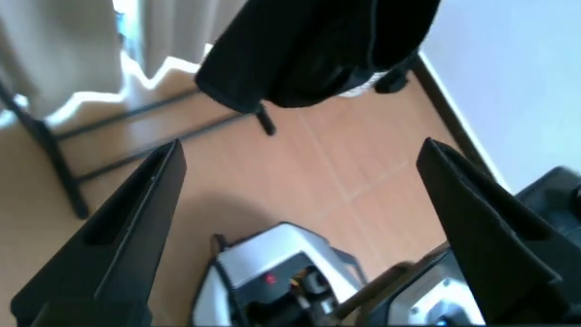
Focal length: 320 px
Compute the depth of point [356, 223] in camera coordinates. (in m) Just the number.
1.392
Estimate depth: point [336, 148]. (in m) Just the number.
1.473
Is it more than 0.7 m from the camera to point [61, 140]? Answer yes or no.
yes
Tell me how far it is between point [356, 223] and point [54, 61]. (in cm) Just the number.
122.1
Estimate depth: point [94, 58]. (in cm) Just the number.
96.5
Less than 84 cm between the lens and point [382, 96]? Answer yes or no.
no
